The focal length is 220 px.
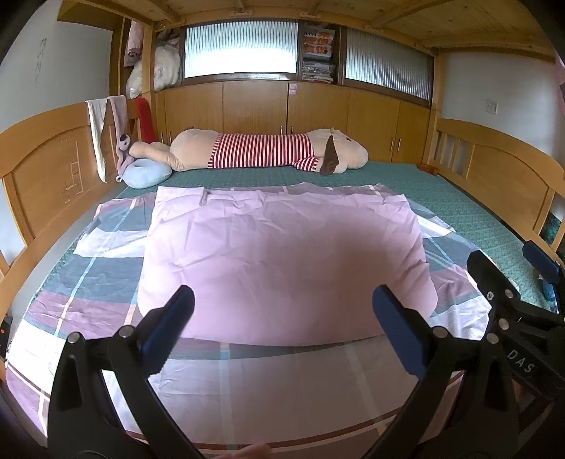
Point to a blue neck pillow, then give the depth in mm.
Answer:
(146, 173), 819 mm

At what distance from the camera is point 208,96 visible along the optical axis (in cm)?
107.0

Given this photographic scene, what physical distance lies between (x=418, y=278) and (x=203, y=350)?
39.0 centimetres

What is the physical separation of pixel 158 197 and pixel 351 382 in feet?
1.662

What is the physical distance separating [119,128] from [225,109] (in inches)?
24.75

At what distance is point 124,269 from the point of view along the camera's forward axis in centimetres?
42.8

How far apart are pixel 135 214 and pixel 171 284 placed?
516 mm

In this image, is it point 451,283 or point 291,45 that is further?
point 291,45

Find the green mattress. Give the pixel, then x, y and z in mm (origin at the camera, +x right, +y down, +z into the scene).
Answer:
(458, 212), at (825, -61, 772)

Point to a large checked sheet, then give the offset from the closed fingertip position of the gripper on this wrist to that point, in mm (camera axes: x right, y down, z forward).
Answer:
[106,254], offset (-498, 48, 328)

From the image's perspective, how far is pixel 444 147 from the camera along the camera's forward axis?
1.130 metres

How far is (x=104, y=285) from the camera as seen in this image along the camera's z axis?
373 mm

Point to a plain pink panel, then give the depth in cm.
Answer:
[282,254], 33.7 cm

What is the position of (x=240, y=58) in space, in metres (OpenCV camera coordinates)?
(-0.258, -1.020, 1.019)

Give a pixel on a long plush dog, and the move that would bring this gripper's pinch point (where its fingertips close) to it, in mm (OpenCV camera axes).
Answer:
[268, 151], offset (-71, -403, 917)

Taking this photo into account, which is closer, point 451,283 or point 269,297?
point 269,297

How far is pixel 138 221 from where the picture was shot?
61.5cm

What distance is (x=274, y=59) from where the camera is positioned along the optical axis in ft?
3.422

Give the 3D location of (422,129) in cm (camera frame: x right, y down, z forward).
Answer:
(102.4, -70.5, 124.2)

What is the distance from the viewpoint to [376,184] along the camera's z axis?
90.5 centimetres

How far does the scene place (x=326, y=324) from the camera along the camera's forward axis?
0.986 ft

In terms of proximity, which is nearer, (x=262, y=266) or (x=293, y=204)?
(x=262, y=266)
